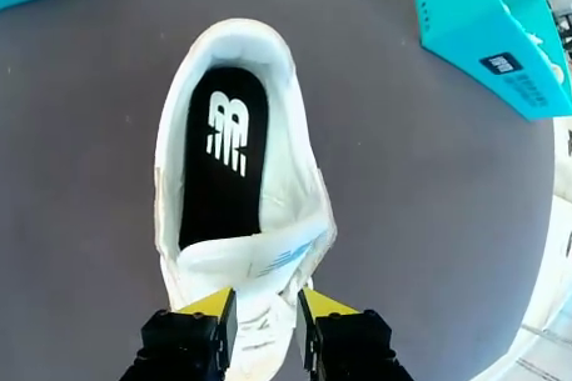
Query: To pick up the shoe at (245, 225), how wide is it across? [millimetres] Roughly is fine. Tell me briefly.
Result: Close to 93 mm.
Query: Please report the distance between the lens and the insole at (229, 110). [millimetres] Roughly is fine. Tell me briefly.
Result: The insole at (229, 110) sits about 179 mm away.
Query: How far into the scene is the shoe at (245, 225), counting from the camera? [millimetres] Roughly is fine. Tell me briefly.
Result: Roughly 195 mm.
